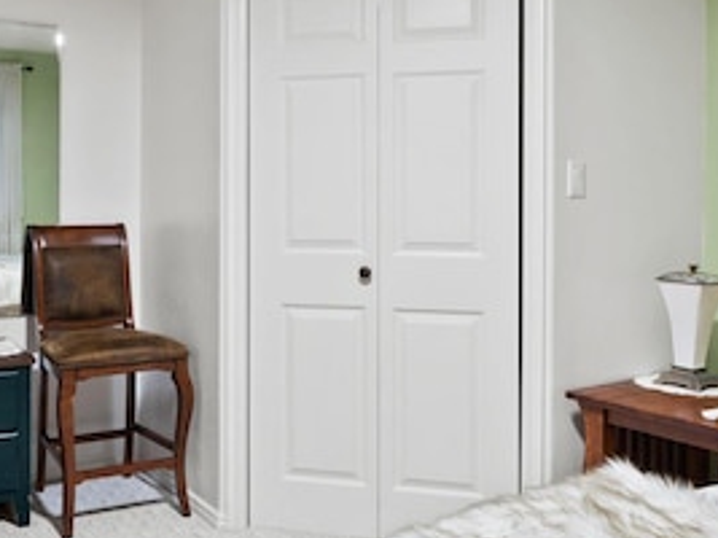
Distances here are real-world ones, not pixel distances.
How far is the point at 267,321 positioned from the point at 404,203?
68 cm

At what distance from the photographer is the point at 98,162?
12.9 feet

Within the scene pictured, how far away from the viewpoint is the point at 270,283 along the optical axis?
3.44m

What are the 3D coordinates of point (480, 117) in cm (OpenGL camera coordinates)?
(41, 53, -323)

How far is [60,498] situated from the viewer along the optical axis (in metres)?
3.65

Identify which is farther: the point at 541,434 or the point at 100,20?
the point at 100,20

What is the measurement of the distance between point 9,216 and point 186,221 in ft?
2.49

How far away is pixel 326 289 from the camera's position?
3.41 m

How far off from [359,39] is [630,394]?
1520 millimetres

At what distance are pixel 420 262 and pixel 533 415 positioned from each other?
0.64 meters

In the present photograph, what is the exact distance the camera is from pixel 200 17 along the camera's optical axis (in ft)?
11.5

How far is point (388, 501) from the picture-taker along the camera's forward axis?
3415 millimetres

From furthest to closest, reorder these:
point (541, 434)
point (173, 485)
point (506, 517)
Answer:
point (173, 485), point (541, 434), point (506, 517)

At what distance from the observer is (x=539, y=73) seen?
125 inches

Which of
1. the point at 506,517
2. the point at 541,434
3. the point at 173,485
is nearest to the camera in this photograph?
the point at 506,517

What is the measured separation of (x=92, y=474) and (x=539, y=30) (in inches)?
87.8

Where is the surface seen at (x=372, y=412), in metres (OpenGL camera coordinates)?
(0.03, -0.51, -3.41)

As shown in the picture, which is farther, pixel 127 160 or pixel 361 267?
pixel 127 160

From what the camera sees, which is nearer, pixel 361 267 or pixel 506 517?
pixel 506 517

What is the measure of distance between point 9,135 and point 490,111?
6.42ft

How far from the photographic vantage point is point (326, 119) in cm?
334

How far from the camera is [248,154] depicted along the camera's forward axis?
341 cm

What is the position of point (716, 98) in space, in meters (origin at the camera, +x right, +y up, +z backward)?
(1.31, 0.65, -3.57)
